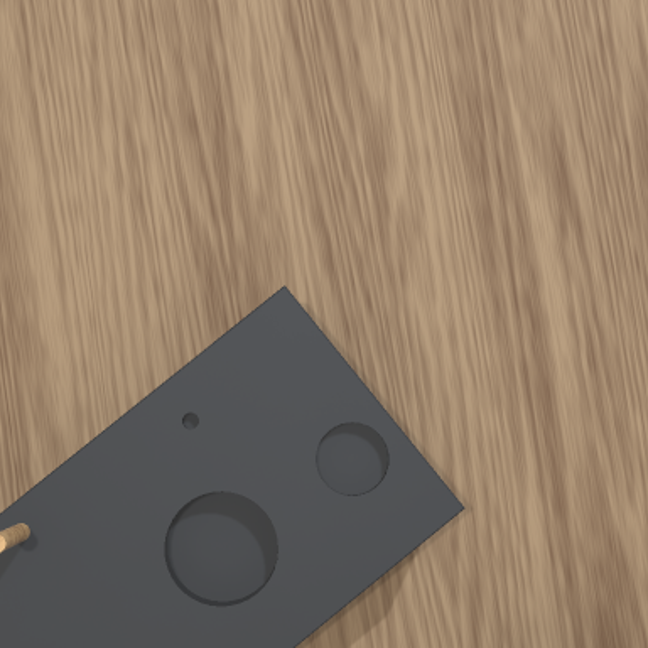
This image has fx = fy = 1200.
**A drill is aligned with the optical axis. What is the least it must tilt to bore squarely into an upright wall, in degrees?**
86°

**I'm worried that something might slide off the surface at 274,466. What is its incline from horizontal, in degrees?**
0°

